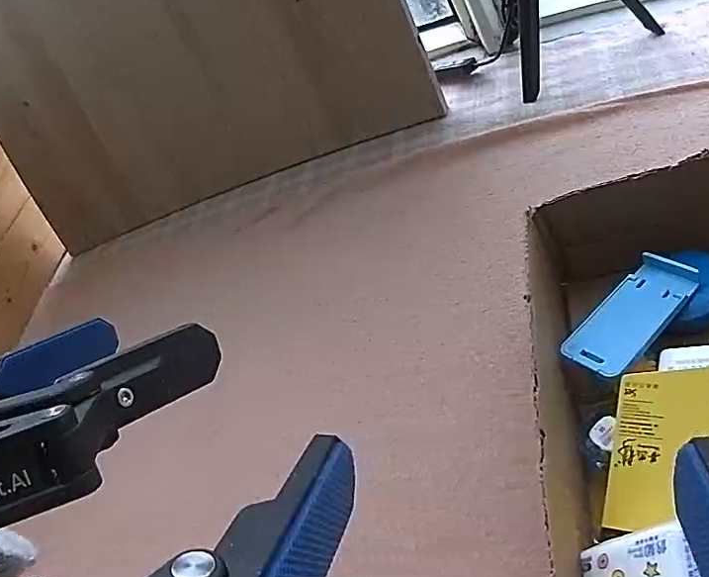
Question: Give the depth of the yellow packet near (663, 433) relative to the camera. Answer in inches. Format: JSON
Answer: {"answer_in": 8.8}

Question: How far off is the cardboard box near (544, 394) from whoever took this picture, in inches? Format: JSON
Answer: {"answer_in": 9.6}

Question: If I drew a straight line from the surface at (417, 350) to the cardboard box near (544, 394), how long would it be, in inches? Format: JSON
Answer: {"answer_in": 5.3}

